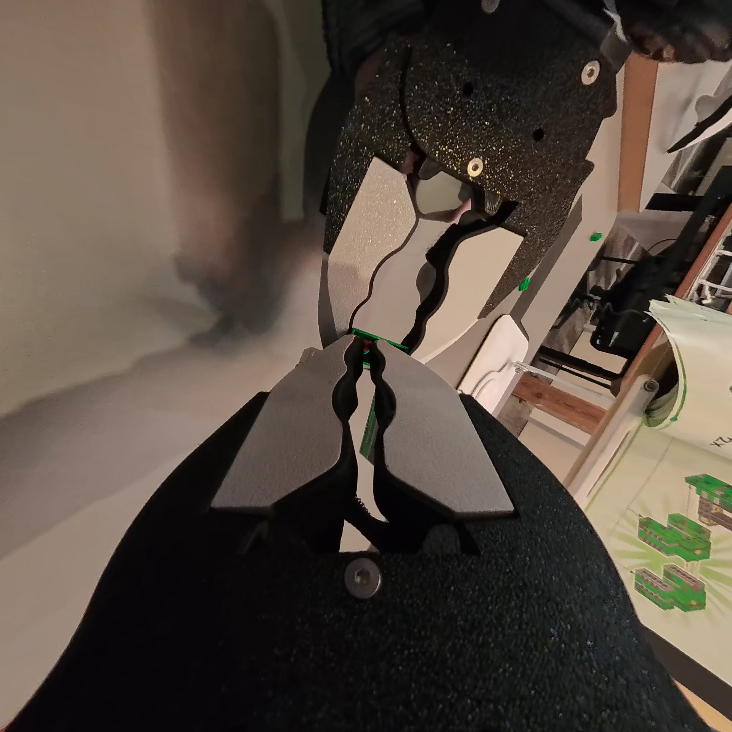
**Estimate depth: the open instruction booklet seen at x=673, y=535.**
31.2 cm

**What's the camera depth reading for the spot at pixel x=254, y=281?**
17.7 cm

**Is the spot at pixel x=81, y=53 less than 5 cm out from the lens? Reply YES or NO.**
NO

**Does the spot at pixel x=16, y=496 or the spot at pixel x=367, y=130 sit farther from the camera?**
the spot at pixel x=16, y=496

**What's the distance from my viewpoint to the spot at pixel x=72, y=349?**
13.7 cm

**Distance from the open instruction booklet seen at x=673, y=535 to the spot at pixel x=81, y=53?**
53.8 cm

